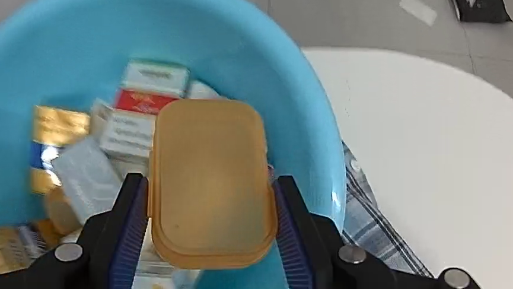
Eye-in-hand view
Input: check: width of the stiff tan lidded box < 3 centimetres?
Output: No
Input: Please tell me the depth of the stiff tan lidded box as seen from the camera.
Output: Roughly 11.6 centimetres
